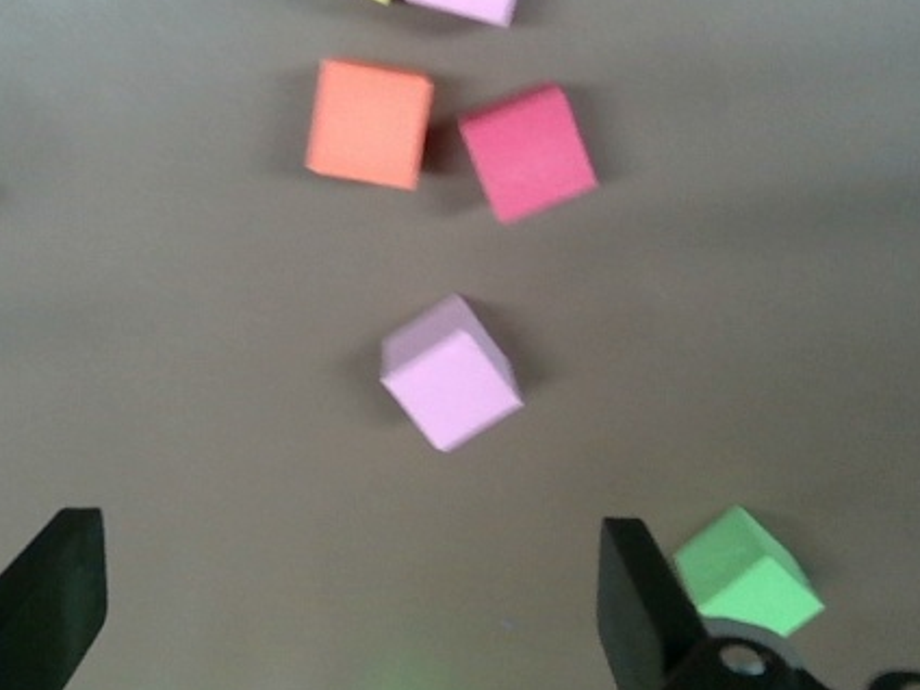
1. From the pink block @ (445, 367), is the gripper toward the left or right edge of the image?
Left.
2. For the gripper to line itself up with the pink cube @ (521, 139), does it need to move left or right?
Right.
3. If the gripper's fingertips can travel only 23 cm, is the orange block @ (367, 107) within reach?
No.
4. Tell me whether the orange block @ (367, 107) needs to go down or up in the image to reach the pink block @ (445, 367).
Down.
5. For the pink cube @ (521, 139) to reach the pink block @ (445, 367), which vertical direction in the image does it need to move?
Down.
